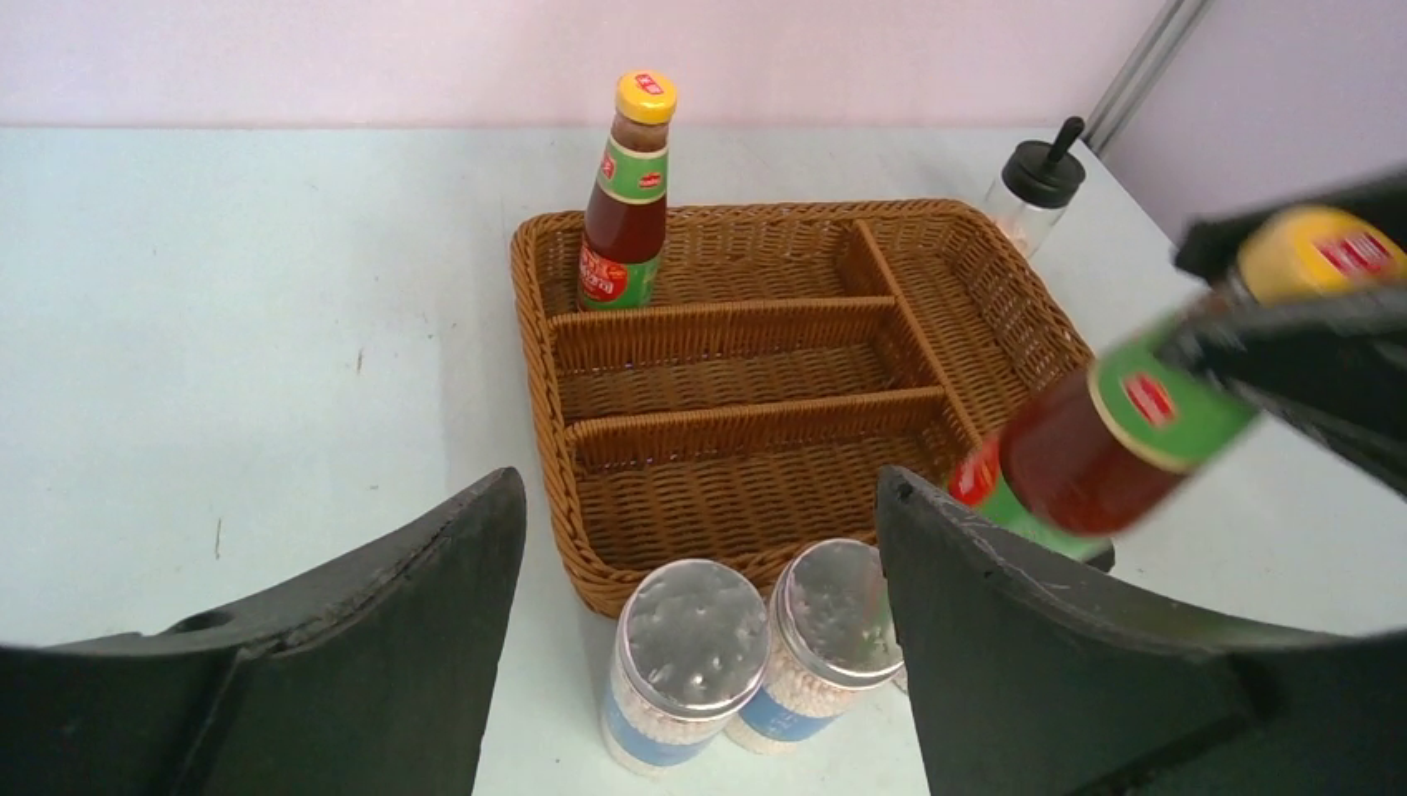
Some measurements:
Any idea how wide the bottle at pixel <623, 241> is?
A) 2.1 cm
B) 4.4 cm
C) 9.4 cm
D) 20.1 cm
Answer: B) 4.4 cm
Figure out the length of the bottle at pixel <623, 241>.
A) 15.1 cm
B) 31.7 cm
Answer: A) 15.1 cm
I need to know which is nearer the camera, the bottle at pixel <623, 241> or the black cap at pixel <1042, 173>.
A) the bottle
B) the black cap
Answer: A) the bottle
